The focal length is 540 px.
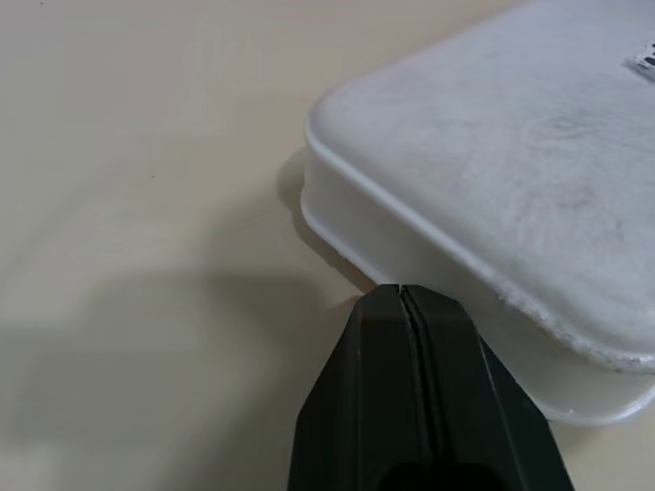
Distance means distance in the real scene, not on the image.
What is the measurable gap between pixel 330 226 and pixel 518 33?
6.8 cm

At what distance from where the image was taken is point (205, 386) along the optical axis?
0.10m

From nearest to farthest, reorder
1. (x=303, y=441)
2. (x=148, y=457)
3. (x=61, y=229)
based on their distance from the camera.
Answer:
1. (x=303, y=441)
2. (x=148, y=457)
3. (x=61, y=229)

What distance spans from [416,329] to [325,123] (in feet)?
0.15

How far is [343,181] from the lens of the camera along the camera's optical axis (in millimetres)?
99

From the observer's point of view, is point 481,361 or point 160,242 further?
point 160,242

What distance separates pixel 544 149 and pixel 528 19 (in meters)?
0.05

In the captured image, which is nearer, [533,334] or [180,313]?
[533,334]

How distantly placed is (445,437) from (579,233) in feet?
0.14

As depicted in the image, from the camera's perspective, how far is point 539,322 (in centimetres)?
7.7

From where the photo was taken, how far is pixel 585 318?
7.3cm

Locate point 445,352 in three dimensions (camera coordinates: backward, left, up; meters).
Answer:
(-0.067, -0.015, -0.014)

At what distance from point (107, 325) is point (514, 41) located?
4.30 inches

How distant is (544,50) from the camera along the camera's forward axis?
0.401ft

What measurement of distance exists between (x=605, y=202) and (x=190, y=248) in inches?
3.32

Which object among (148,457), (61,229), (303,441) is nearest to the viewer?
(303,441)

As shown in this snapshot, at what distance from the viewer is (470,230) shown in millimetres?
84

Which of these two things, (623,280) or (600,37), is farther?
(600,37)

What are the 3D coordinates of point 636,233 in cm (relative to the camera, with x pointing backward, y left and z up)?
(-8.4, -5.0, 0.2)

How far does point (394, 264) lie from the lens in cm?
9.8

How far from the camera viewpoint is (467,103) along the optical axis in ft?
0.34

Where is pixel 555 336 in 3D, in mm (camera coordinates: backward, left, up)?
(-75, -33, -13)

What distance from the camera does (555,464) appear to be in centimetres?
5.7
